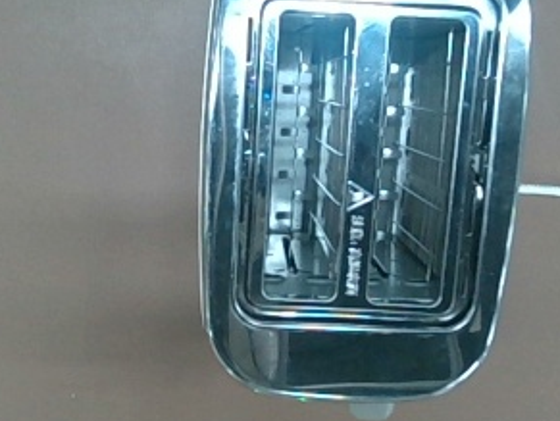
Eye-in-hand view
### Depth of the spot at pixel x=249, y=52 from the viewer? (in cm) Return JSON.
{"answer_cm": 34.7}

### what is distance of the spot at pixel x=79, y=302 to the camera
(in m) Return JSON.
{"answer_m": 0.550}

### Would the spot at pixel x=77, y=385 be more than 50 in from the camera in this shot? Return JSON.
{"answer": false}

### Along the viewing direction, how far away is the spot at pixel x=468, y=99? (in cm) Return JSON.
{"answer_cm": 36.4}

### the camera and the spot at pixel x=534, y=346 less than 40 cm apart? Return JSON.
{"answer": false}

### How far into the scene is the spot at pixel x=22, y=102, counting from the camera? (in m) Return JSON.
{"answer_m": 0.522}

